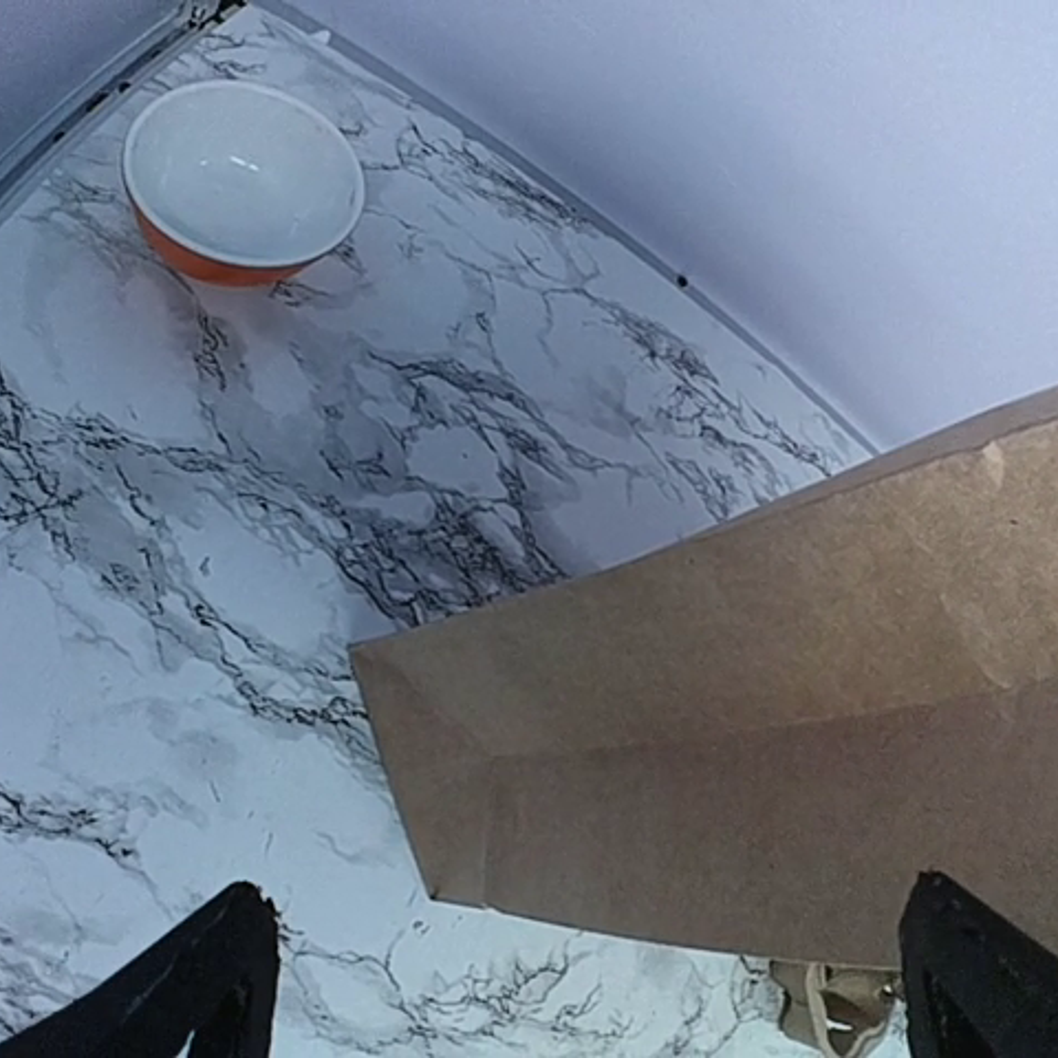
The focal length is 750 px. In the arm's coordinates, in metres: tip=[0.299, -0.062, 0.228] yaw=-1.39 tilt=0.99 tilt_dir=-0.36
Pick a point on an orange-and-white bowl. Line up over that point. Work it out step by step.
Orange-and-white bowl: pixel (245, 186)
Where the gripper would land: (244, 843)
Offset right in the picture ≈ -0.054 m
Offset up in the picture ≈ 0.300 m
Picture right, in the arm's axes = (cos(yaw), sin(yaw)) = (cos(-1.39), sin(-1.39)) = (0.180, -0.984)
Picture up, in the arm's axes = (-sin(yaw), cos(yaw)) = (0.984, 0.180)
Move = offset right · picture right + offset up · picture up = -0.054 · (0.180, -0.984) + 0.300 · (0.984, 0.180) = (0.285, 0.107) m
Goal = tip + move = (0.299, -0.062) + (0.285, 0.107) = (0.584, 0.045) m
Length of the move = √(0.285² + 0.107²) = 0.304 m
Lined up before moving (within 0.02 m)? 0.304 ≥ 0.02, so no
